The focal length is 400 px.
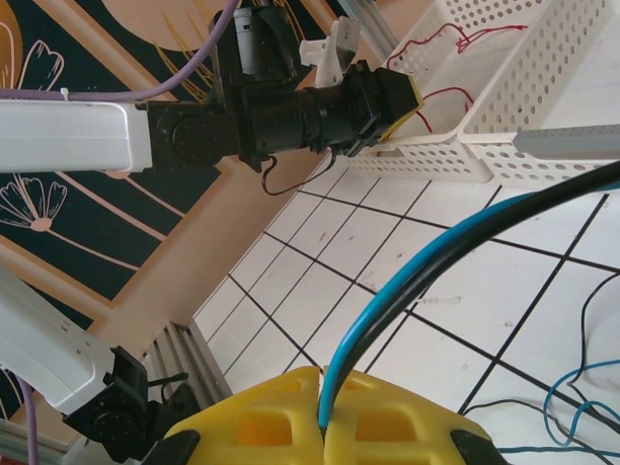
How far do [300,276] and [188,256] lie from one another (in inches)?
11.60

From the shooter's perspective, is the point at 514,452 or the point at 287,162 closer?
the point at 514,452

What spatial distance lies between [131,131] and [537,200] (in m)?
0.319

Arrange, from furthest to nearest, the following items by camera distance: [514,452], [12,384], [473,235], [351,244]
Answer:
[12,384], [351,244], [514,452], [473,235]

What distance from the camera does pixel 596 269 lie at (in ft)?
0.952

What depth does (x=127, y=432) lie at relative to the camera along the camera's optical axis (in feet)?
1.319

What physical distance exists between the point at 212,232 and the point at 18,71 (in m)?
0.383

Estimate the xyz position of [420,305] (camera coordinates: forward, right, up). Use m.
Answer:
(0.382, 0.107, -0.070)

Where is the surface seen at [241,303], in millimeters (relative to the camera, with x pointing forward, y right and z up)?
(625, -107, -111)

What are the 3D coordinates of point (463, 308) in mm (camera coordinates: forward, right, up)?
(347, 135, -67)

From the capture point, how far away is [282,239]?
66.8cm

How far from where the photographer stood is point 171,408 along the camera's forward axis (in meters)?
0.481

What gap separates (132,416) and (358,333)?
0.427 m

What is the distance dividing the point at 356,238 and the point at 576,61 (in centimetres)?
31.6

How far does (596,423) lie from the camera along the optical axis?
23.3cm

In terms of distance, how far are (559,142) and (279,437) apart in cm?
29.9

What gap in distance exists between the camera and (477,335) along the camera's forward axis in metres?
0.322

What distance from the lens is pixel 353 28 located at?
0.421 metres

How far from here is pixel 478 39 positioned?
2.091ft

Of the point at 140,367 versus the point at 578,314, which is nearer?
the point at 578,314

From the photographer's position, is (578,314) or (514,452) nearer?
(514,452)

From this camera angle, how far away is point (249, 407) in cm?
7.1

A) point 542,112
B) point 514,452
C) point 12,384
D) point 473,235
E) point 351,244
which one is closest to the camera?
point 473,235
